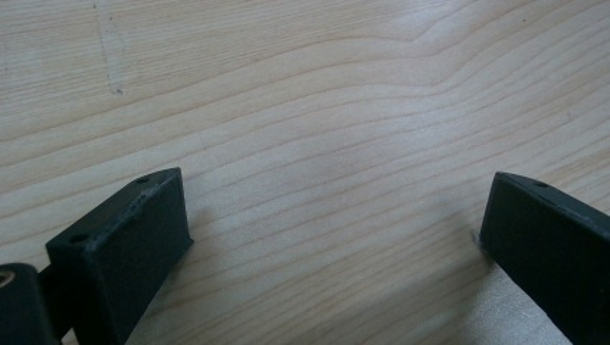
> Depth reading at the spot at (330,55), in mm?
130
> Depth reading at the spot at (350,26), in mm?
138
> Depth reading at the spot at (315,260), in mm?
96
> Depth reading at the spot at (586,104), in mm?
122
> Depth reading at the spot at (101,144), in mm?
111
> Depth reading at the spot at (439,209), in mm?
103
